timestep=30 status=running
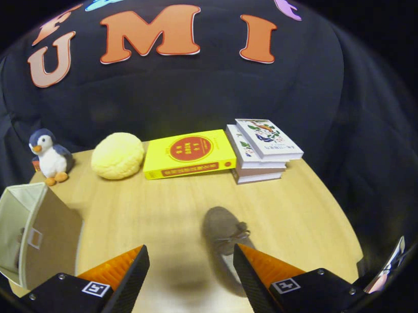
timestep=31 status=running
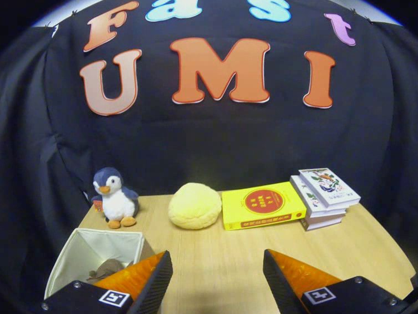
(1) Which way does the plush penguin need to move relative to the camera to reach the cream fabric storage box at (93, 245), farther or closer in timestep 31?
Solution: closer
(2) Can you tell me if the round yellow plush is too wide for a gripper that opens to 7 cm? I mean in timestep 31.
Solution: yes
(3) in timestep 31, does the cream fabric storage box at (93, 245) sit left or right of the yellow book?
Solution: left
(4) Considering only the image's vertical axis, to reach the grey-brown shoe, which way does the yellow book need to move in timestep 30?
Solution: down
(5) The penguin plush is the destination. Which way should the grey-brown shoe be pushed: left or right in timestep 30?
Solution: left
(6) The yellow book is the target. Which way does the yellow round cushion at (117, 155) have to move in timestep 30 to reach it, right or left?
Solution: right
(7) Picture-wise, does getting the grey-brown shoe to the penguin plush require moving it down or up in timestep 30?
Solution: up
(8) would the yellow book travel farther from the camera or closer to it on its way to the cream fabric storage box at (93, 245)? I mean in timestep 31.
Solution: closer
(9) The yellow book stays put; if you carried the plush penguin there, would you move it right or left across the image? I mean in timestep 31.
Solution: right
